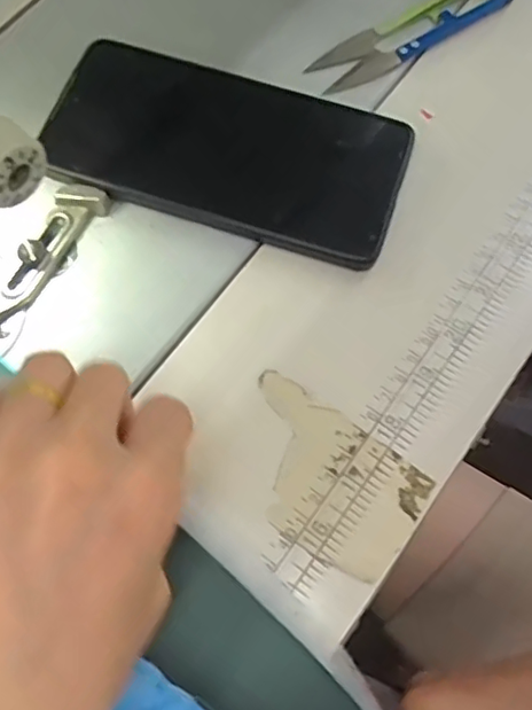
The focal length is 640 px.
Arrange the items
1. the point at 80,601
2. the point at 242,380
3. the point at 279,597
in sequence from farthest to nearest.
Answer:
the point at 242,380, the point at 279,597, the point at 80,601

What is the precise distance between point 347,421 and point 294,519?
4.5 cm

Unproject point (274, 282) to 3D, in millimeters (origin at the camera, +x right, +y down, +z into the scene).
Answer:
(4, -31, 279)

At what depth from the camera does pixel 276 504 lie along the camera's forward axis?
0.250m

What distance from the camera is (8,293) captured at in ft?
0.900

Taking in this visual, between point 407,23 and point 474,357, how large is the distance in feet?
0.595

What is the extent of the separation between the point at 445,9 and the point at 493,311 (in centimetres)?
16.2

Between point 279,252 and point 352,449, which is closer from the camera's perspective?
point 352,449

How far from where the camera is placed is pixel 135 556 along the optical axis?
0.568ft

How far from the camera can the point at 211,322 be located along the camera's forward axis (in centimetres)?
27.5

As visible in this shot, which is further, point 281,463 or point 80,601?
point 281,463

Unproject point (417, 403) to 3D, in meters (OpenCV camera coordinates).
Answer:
(0.063, 0.020, 0.264)

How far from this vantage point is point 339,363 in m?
0.269

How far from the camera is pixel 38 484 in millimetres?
167

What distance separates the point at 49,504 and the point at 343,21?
0.916 feet

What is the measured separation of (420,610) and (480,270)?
9.25 inches

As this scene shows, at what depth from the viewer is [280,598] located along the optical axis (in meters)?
0.238

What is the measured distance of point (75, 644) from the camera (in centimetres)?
15.9

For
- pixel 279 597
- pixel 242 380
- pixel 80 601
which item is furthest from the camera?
pixel 242 380

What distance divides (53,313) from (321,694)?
0.612 feet

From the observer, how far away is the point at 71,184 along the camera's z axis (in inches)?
11.31

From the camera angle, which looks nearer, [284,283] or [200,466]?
[200,466]

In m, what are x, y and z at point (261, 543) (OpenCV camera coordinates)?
(-0.002, 0.072, 0.245)
